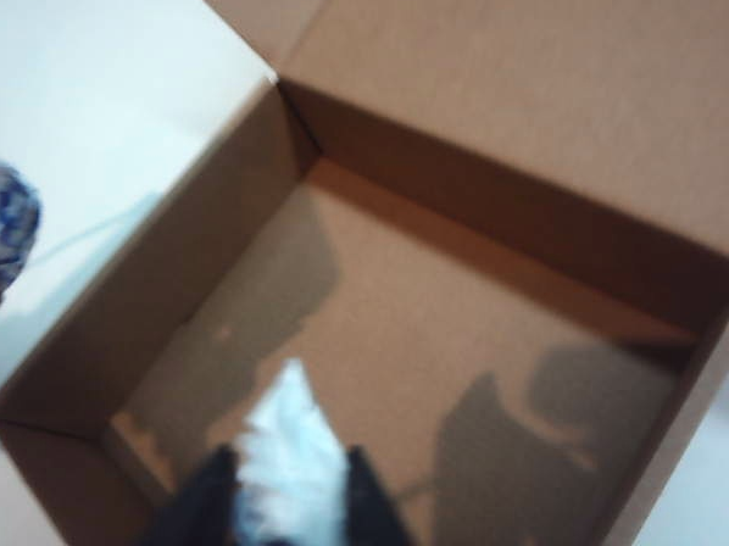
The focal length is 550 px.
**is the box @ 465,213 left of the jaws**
no

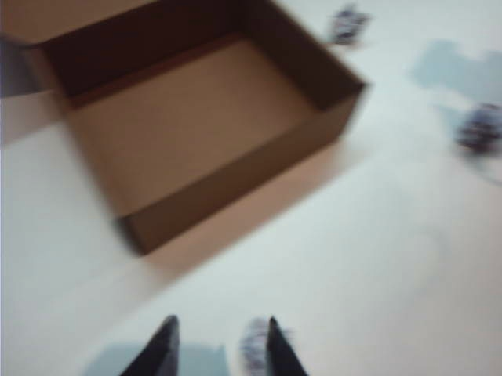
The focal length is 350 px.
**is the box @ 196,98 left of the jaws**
yes

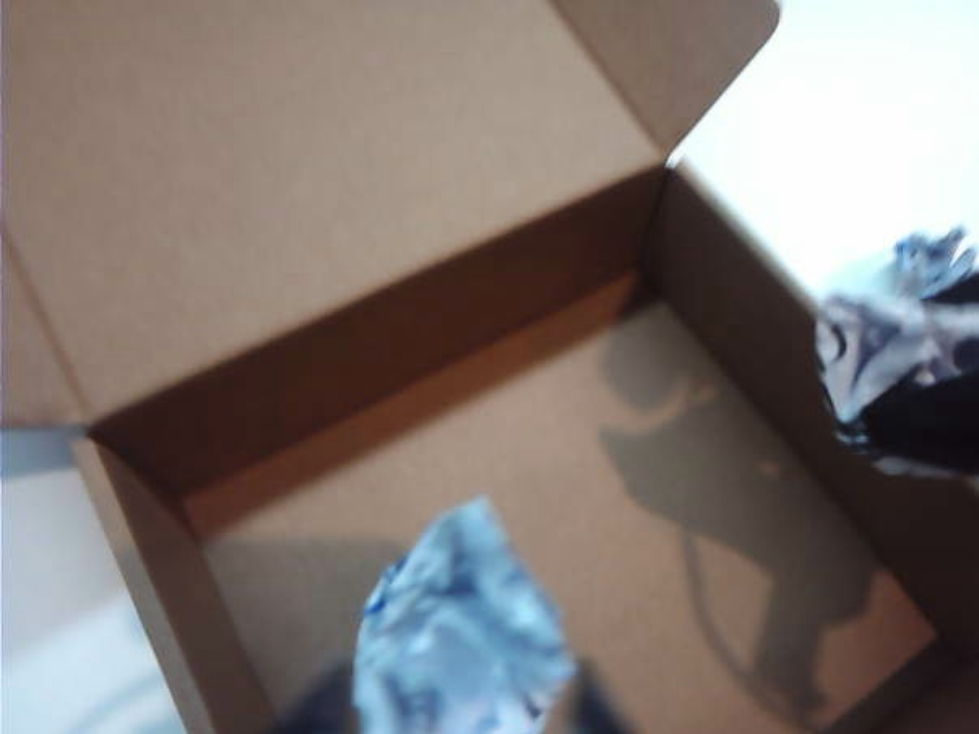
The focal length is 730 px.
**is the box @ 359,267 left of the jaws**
yes

